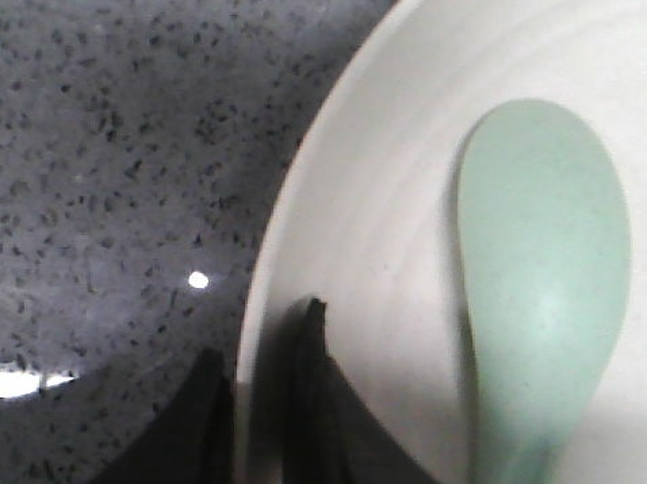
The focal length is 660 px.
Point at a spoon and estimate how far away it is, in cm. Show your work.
Position in the image: (543, 218)
Edge pixels: (537, 100), (556, 461)
Span in the image = √((556 - 537)² + (461 - 100)²) = 361 px
Physical span ≈ 8.0 cm
Depth = focal length × physical span / span in the image = 660 × 8.0 / 361 = 14.6 cm
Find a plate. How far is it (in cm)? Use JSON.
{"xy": [597, 38], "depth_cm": 14.5}
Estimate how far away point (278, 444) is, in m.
0.12
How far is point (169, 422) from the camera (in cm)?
9.3
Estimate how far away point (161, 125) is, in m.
0.14
